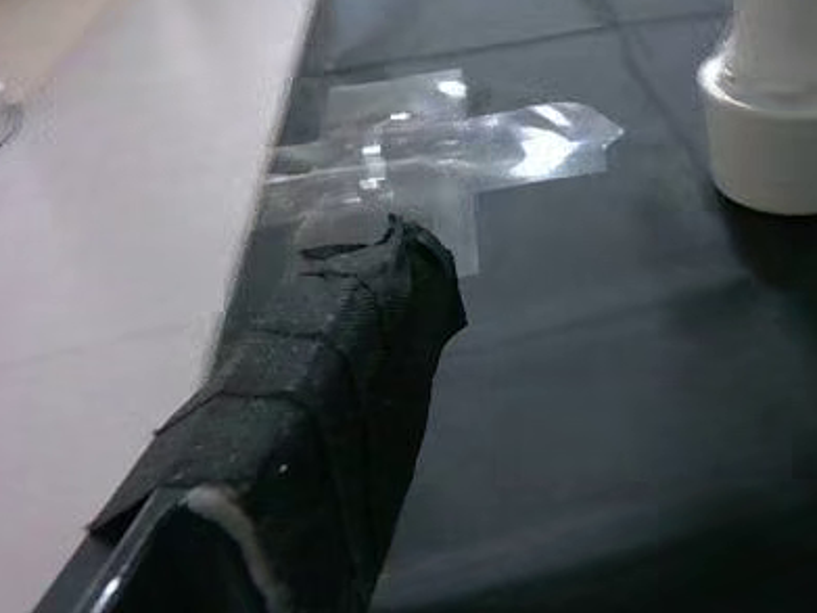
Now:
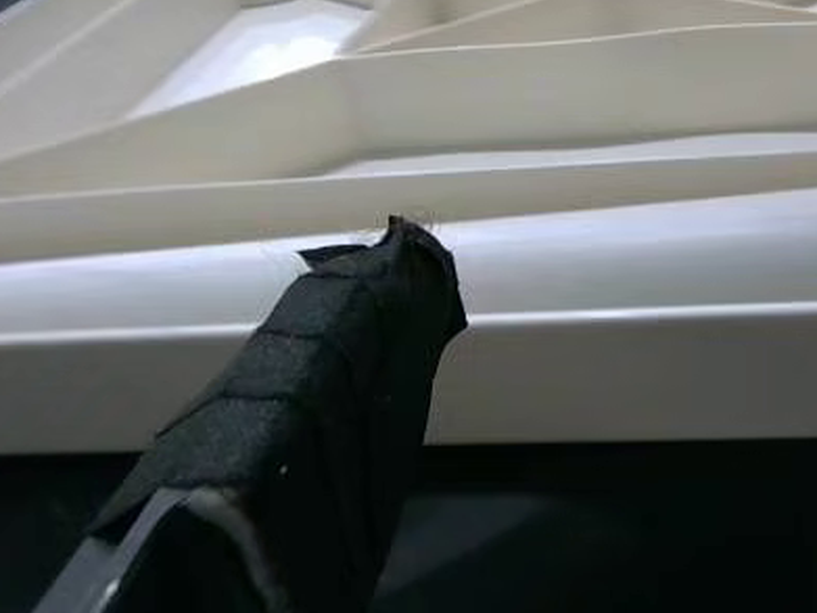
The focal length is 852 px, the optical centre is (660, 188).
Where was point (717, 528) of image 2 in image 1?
out of view
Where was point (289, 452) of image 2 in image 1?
on the gripper
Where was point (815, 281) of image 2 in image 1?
out of view
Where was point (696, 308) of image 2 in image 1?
out of view
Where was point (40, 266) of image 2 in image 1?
out of view
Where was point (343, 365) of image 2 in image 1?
on the gripper
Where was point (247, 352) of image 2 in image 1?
on the gripper
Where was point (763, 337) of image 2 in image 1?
out of view
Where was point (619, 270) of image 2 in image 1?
out of view
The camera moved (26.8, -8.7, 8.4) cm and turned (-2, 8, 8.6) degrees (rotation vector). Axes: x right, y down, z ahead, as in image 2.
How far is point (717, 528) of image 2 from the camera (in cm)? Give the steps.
Same point in image 1: out of view, so can't triangulate
Depth by eye ≈ 14.2 cm
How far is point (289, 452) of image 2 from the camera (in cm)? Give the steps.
Same point in image 1: it moves with the camera, so can't triangulate
Depth by eye ≈ 6.4 cm
